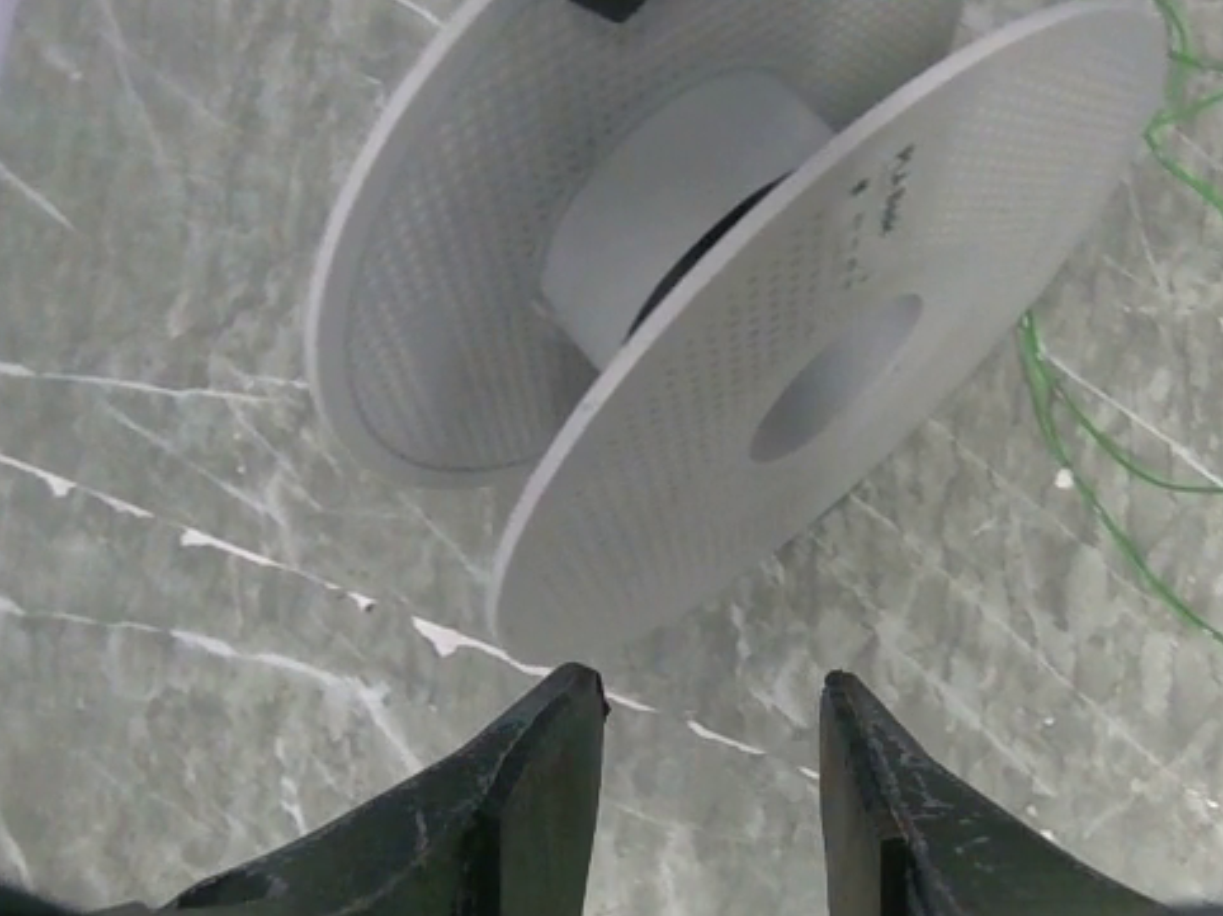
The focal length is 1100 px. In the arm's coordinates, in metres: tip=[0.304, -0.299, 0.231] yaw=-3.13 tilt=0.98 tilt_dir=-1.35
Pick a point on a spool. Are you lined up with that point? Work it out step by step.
Spool: at (706, 303)
Spot straight below the gripper: (929, 654)
Offset right in the image ≈ -0.009 m
Offset up in the image ≈ 0.060 m
Image right, in the arm's axes = (cos(yaw), sin(yaw)) = (cos(-3.13), sin(-3.13)) = (-1.000, -0.012)
Image up, in the arm's axes = (-sin(yaw), cos(yaw)) = (0.012, -1.000)
Move = offset right × image right + offset up × image up = -0.009 × (-1.000, -0.012) + 0.060 × (0.012, -1.000) = (0.010, -0.060) m
New position = tip + move = (0.304, -0.299) + (0.010, -0.060) = (0.314, -0.359) m
Distance to move = √(0.010² + (-0.060)²) = 0.061 m
Lined up (within 0.02 m)? 0.061 ≥ 0.02, so no
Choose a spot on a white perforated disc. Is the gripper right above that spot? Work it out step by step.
White perforated disc: at (721, 463)
Spot straight below the gripper: (929, 654)
Offset right in the image ≈ -0.027 m
Offset up in the image ≈ 0.043 m
Image right, in the arm's axes = (cos(yaw), sin(yaw)) = (cos(-3.13), sin(-3.13)) = (-1.000, -0.012)
Image up, in the arm's axes = (-sin(yaw), cos(yaw)) = (0.012, -1.000)
Move = offset right × image right + offset up × image up = -0.027 × (-1.000, -0.012) + 0.043 × (0.012, -1.000) = (0.028, -0.043) m
New position = tip + move = (0.304, -0.299) + (0.028, -0.043) = (0.332, -0.342) m
Distance to move = √(0.028² + (-0.043)²) = 0.051 m
Lined up (within 0.02 m)? 0.051 ≥ 0.02, so no
